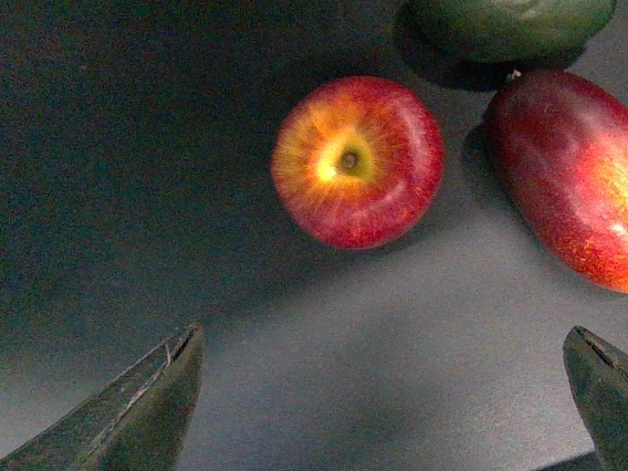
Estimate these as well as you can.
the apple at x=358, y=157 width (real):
7.2 cm
